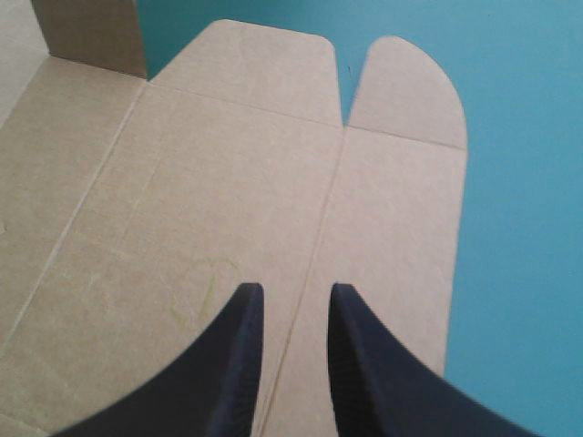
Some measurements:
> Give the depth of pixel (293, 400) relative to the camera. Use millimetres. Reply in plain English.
Close to 287 millimetres.
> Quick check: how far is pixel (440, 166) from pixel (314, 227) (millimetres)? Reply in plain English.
roughly 115 millimetres
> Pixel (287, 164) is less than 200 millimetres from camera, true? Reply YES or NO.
NO.
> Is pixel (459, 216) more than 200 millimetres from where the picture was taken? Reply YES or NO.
YES.
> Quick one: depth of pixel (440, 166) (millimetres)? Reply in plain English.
That's 364 millimetres.
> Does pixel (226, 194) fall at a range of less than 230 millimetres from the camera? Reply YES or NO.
NO.
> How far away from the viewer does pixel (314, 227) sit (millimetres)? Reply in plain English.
Estimated at 343 millimetres.
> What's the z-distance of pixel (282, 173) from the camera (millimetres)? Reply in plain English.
About 366 millimetres.
